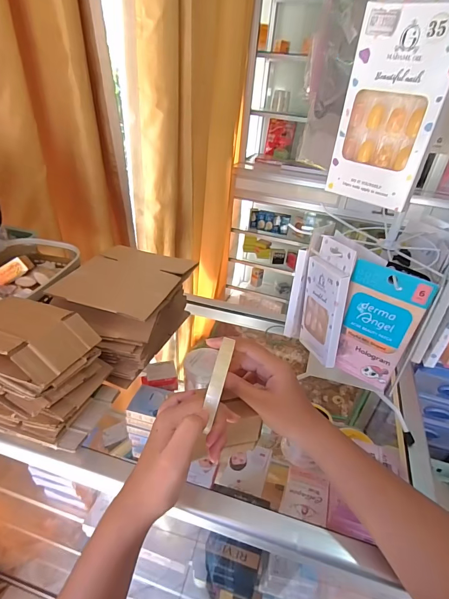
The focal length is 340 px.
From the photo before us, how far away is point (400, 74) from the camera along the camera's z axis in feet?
0.78

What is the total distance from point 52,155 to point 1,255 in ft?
1.15

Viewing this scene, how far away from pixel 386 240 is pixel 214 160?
119.3 centimetres

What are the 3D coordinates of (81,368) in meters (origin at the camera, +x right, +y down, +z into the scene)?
(-0.172, 0.086, 0.398)

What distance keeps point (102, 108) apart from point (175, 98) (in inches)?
13.27

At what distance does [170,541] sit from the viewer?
702 mm

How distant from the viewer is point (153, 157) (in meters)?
1.14

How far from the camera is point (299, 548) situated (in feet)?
1.04

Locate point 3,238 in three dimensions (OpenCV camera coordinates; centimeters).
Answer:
(-38.3, -10.1, 59.5)

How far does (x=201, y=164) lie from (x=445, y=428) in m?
1.22

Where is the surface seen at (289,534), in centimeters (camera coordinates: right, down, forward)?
(6.9, 25.1, 33.4)

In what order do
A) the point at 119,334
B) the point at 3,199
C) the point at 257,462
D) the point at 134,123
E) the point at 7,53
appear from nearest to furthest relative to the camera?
the point at 119,334 < the point at 257,462 < the point at 7,53 < the point at 3,199 < the point at 134,123

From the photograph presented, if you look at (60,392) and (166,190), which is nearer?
(60,392)

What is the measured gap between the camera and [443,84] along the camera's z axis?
22.5cm

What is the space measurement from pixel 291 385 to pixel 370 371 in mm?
110

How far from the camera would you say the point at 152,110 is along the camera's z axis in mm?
1055

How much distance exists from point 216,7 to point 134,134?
0.51m

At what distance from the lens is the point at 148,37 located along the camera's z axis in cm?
96.1

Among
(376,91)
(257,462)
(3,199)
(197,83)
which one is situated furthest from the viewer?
(197,83)

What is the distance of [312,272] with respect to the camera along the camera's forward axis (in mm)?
406

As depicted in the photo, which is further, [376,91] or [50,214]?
[50,214]

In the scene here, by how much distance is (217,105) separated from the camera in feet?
4.46

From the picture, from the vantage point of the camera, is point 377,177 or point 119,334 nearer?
point 377,177
